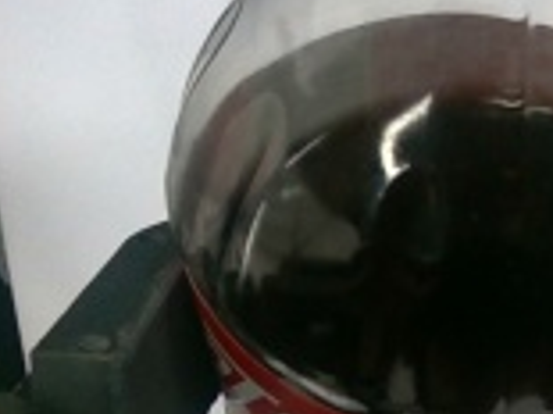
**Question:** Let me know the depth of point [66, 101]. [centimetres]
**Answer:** 31.5

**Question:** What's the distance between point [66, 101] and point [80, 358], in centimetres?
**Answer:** 25.4

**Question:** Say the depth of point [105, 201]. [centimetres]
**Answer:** 27.9

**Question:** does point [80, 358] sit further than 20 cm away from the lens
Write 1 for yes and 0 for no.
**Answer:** 0

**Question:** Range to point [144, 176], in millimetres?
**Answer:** 284

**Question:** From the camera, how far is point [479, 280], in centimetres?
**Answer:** 6.8

